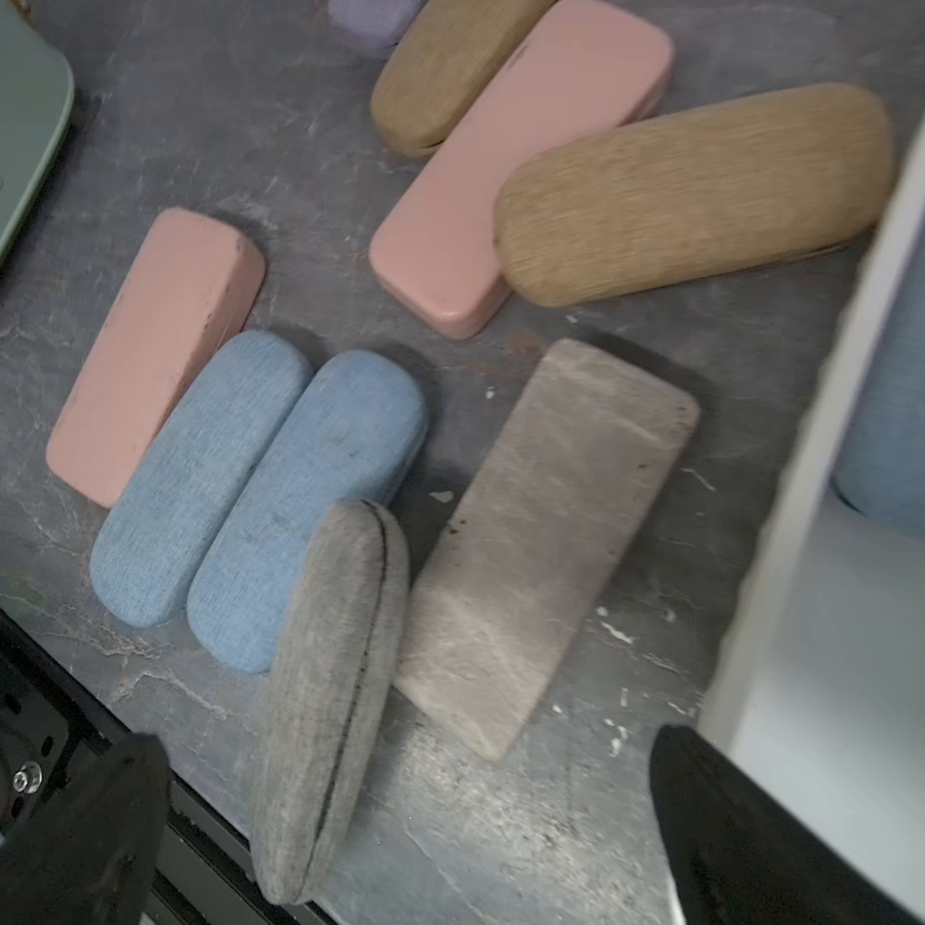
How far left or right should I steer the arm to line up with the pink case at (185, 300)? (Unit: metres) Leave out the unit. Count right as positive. -0.128
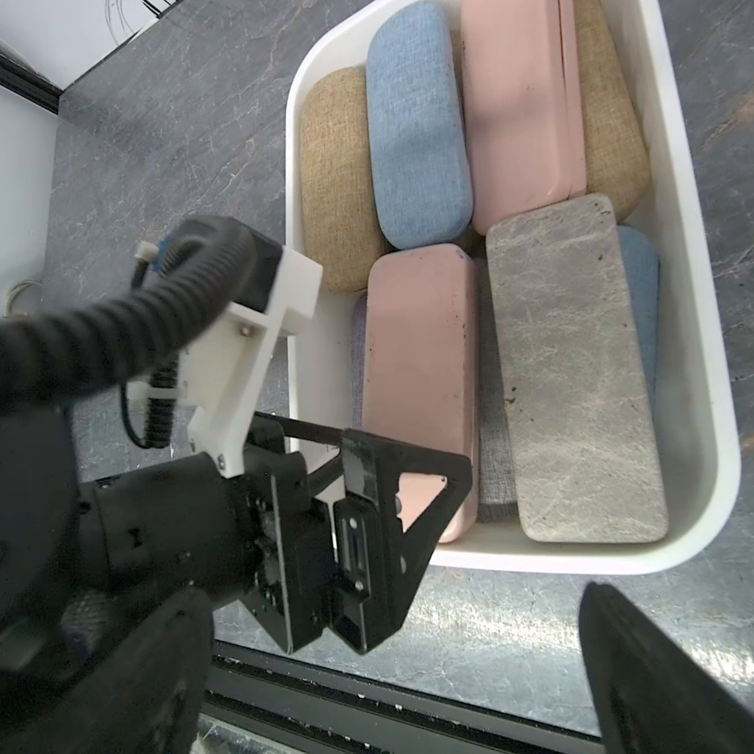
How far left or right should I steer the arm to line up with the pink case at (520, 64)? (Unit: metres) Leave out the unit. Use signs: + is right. +0.070
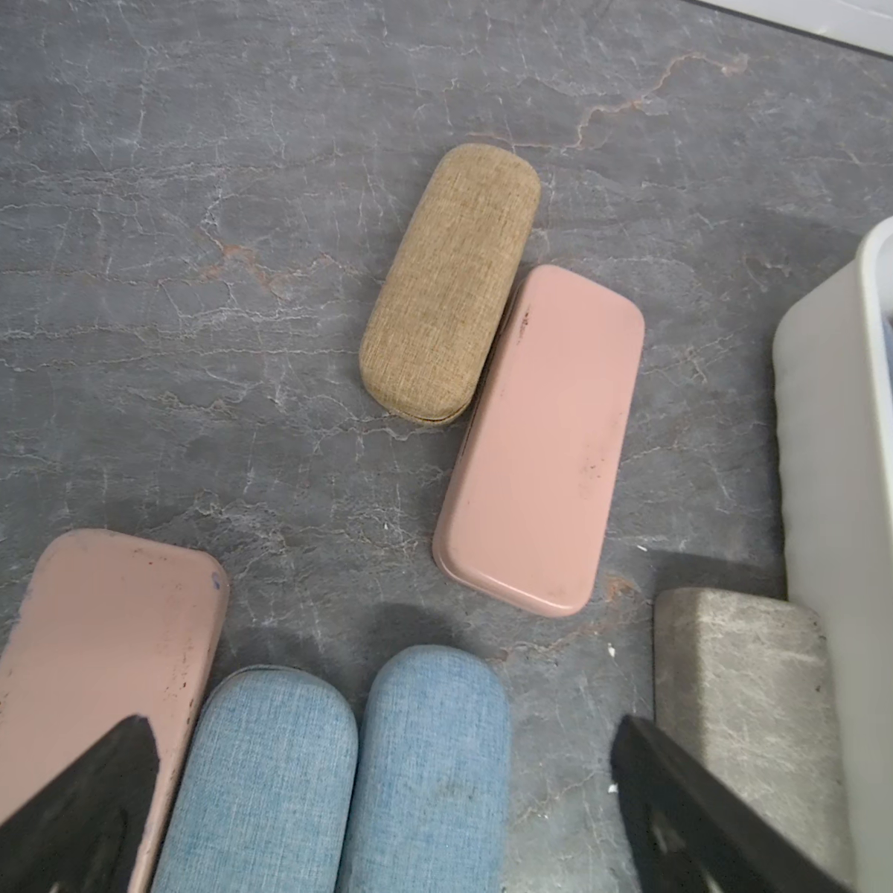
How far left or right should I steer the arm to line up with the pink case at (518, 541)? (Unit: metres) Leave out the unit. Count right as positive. +0.057
